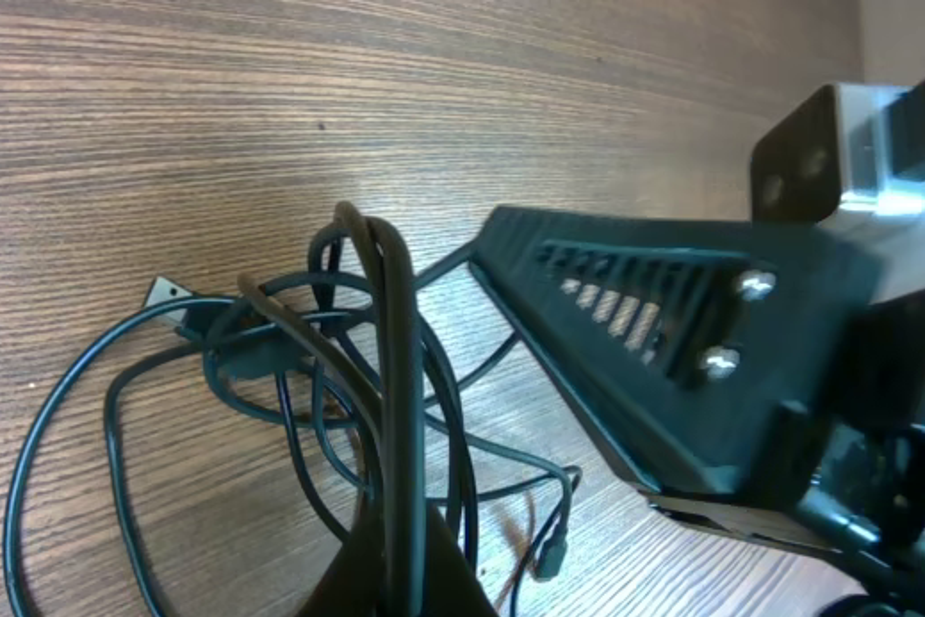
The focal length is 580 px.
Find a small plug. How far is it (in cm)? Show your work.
Position in the image: (553, 553)
Edge pixels: (543, 580), (561, 526)
Size in pixels = √((561 - 543)² + (580 - 526)²) = 57 px
Actual size ≈ 2.9 cm
Distance from the camera = focal length × actual size / size in pixels = 580 × 2.9 / 57 = 29.5 cm
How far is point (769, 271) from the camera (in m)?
0.13
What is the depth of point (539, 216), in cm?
15.0
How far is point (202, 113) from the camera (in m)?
0.19
